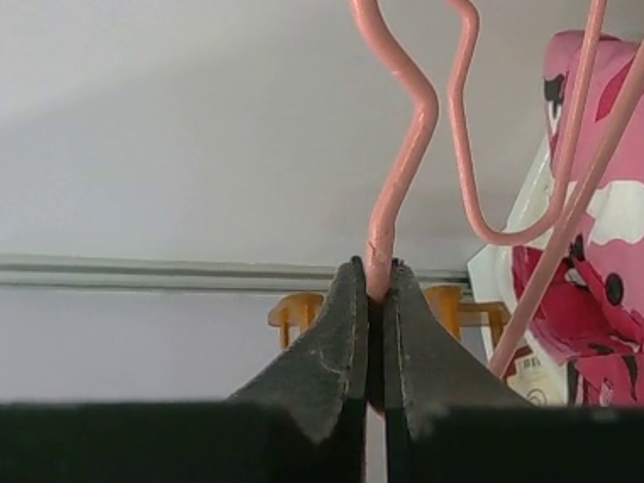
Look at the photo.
range to the point at (7, 160) ... 25 inches
the point at (251, 168) z distance from camera ... 27 inches
the point at (43, 141) range from camera ... 24 inches
distance the point at (43, 141) to the point at (149, 371) ... 12 inches
the point at (251, 168) to the point at (7, 160) straight line ... 9 inches
d(the point at (73, 270), the point at (500, 322)) ... 20 inches
